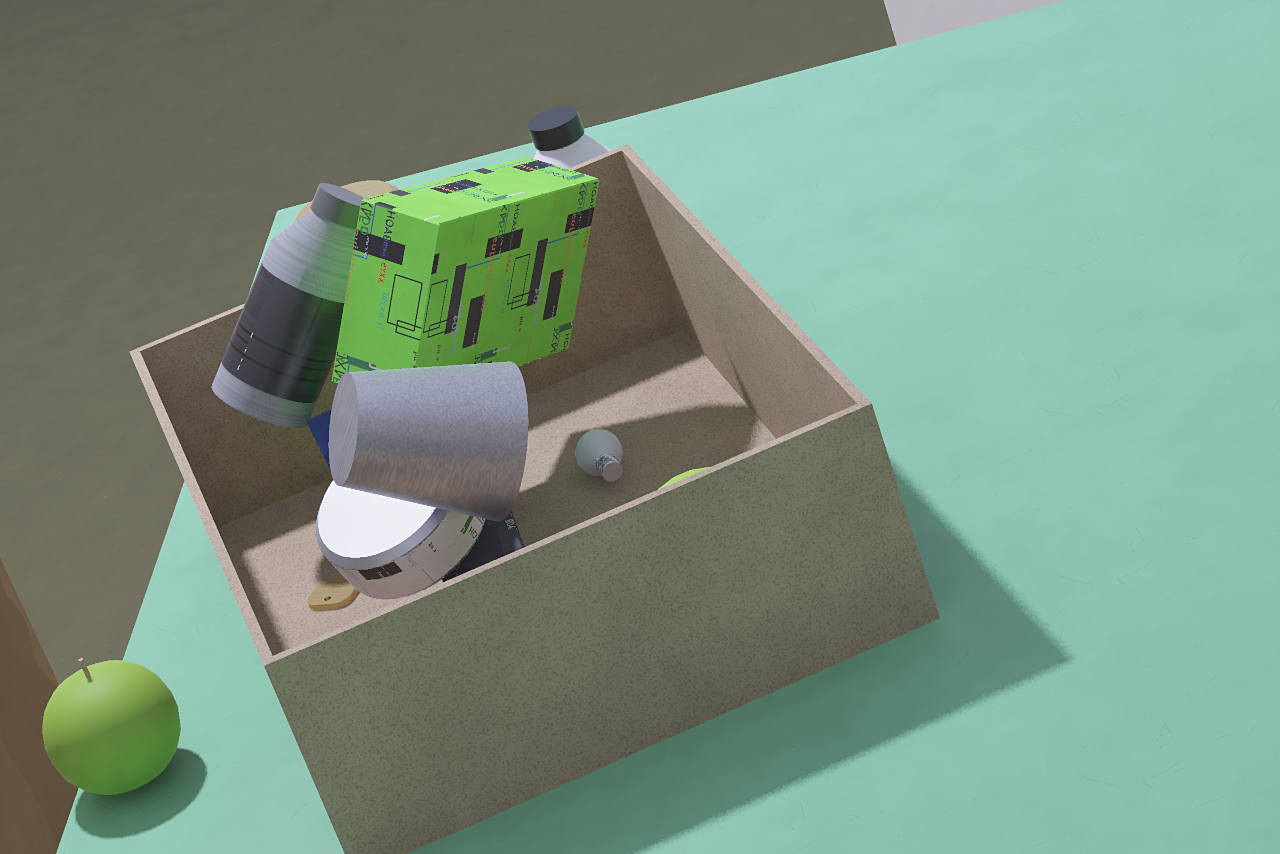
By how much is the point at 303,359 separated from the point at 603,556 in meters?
0.31

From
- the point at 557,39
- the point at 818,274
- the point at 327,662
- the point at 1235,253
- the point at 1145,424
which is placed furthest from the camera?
the point at 557,39

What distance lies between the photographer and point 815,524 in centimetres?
157.6

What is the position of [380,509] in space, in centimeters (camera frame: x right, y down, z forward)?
(-12.9, 4.1, 170.3)

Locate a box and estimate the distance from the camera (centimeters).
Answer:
[467,269], 173.0 centimeters

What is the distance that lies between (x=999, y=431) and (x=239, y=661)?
414mm

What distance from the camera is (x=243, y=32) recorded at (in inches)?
200.20

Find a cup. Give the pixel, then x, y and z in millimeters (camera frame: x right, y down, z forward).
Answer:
(433, 436), at (-98, 5, 1622)

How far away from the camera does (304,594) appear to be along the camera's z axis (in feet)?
5.98

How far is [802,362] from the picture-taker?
1.65 metres

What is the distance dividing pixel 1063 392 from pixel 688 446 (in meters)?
0.21

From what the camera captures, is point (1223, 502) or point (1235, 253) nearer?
point (1223, 502)

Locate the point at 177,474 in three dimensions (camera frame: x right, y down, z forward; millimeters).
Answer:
(-518, 53, 3830)

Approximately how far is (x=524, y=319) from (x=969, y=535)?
0.28 meters

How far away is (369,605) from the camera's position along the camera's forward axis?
5.876 ft

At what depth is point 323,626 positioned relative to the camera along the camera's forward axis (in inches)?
70.34

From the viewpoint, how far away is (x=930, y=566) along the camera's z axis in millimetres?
1658

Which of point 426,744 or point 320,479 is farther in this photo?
point 320,479

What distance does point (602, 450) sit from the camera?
1819 mm
